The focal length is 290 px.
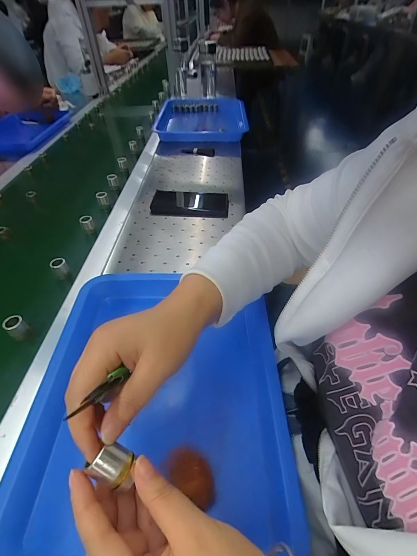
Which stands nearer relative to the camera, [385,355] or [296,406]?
[385,355]

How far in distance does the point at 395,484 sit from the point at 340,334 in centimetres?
10.4

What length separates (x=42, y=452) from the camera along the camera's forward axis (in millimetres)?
274

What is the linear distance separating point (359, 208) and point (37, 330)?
411 millimetres

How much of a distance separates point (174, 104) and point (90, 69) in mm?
554

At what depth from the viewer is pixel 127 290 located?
1.394 ft

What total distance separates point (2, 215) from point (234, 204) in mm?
494

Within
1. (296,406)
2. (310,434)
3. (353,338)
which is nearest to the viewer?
(353,338)

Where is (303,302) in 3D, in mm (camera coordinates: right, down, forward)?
(85, 22, 255)

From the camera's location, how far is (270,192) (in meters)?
2.485

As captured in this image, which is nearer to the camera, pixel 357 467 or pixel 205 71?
pixel 357 467

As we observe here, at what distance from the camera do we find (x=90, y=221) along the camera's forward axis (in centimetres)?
55.0

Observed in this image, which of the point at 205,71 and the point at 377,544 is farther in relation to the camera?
the point at 205,71

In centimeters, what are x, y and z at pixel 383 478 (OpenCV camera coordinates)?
(11.4, 13.1, 18.7)

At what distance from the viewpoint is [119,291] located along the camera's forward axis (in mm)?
425

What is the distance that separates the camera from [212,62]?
1146mm

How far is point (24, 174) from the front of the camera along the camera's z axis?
731mm

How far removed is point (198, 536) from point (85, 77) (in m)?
1.704

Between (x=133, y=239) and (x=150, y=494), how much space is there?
0.424m

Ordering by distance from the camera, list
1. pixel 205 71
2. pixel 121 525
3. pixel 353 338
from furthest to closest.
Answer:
pixel 205 71
pixel 353 338
pixel 121 525

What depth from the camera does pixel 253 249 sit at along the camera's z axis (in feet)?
1.016

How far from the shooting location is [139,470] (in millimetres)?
181

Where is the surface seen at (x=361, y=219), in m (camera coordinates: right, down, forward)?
(0.113, -0.043, 0.211)
